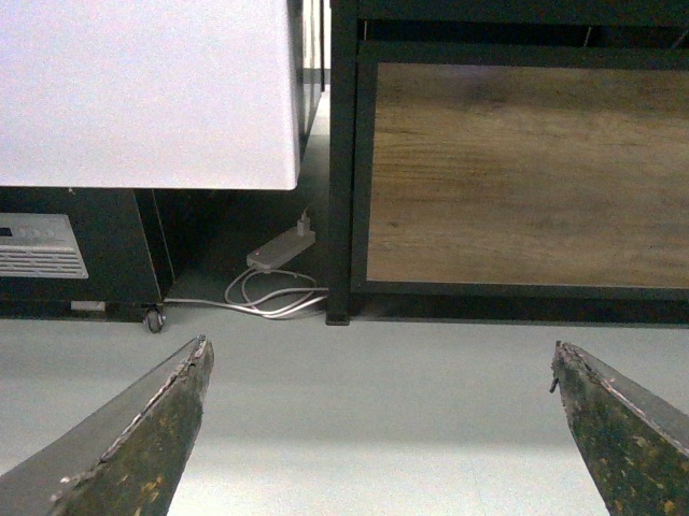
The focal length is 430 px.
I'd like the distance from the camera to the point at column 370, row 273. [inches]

35.2 inches.

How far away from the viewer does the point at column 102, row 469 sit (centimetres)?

Close to 6.2 centimetres.

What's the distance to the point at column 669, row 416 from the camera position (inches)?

Maybe 2.9 inches.

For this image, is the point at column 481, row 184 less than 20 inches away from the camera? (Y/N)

N

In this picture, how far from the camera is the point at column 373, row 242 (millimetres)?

853 millimetres, roughly.

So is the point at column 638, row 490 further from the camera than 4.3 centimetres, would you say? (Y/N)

Y

